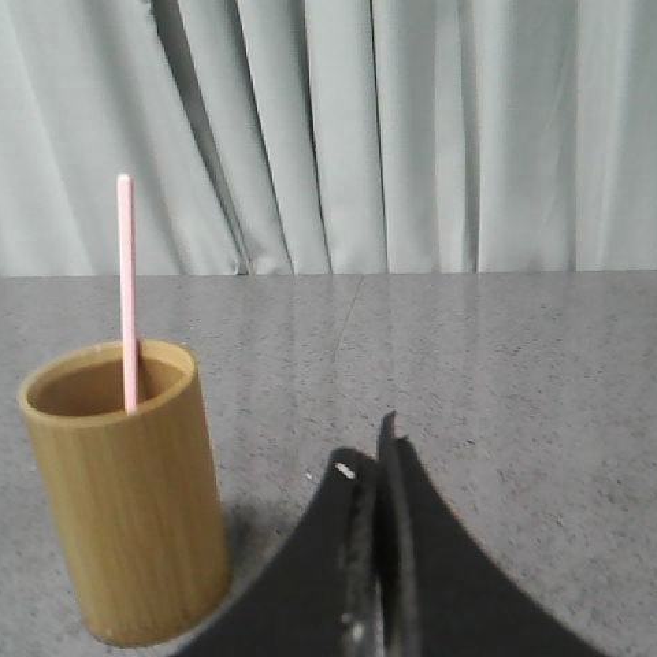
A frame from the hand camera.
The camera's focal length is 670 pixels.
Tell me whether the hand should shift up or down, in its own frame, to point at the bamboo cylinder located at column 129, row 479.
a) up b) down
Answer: b) down
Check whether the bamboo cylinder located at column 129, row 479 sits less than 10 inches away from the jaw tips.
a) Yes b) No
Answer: a) Yes
